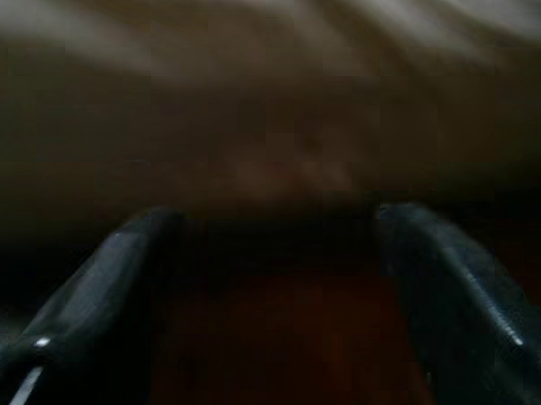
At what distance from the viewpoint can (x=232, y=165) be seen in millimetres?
230

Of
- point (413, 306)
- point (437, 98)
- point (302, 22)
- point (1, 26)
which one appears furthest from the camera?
point (437, 98)

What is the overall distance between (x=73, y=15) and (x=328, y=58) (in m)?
0.120

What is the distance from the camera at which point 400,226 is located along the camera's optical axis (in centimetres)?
8.6

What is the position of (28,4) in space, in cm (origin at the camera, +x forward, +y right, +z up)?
(14.5, -9.9, 8.1)

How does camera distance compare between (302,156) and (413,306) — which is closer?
(413,306)

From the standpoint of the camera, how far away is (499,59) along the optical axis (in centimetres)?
21.1

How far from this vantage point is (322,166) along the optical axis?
0.255 metres

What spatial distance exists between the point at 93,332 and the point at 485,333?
6.2cm

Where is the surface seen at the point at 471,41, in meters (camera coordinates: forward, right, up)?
(0.202, 0.112, 0.090)

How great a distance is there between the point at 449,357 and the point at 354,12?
170 millimetres

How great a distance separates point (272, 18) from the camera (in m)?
0.173

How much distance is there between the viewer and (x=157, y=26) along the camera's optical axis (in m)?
0.160

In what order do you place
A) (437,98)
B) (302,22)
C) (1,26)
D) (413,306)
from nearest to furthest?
(413,306) < (1,26) < (302,22) < (437,98)

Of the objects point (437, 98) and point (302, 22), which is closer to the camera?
point (302, 22)

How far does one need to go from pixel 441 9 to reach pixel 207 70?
0.129 metres

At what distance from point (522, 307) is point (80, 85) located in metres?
0.178

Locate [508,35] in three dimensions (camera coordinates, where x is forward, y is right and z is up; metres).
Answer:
(0.204, 0.134, 0.095)

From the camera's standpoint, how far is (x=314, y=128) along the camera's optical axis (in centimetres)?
22.1

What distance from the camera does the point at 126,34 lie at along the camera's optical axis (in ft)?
0.517

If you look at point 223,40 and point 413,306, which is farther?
point 223,40

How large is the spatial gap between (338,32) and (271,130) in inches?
2.51

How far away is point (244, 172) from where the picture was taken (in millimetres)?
239
